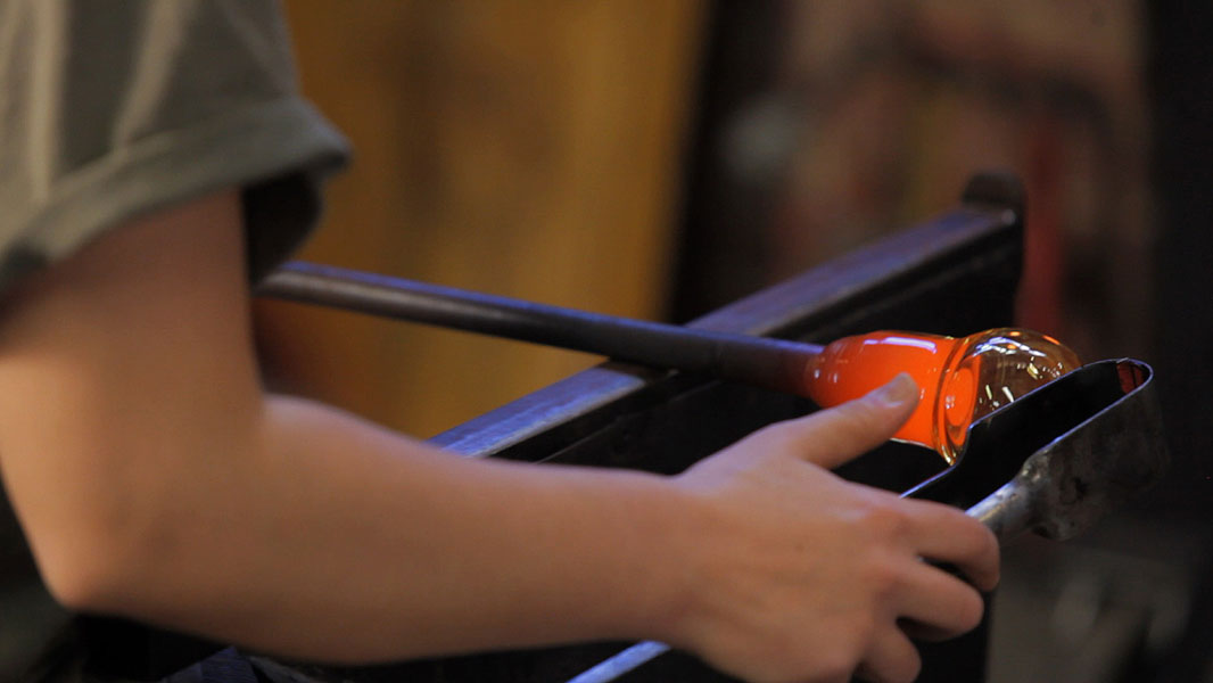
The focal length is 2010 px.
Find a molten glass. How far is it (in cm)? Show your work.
Pixel: (940, 376)
Edge pixels: (807, 381), (1081, 364)
Size in the image = √((1081 − 807)² + (381 − 364)²) = 275 px
True size ≈ 12.7 cm
Depth = focal length × true size ÷ size in the image = 2010 × 12.7 ÷ 275 = 92.8 cm
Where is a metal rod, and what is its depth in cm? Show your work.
Pixel: (547, 324)
Edge pixels: (265, 280), (805, 368)
Size in the image = √((805 − 265)² + (368 − 280)²) = 547 px
True size ≈ 30.4 cm
Depth = focal length × true size ÷ size in the image = 2010 × 30.4 ÷ 547 = 111.7 cm
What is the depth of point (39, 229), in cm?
65.6
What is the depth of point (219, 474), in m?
0.693
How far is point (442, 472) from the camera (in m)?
0.734
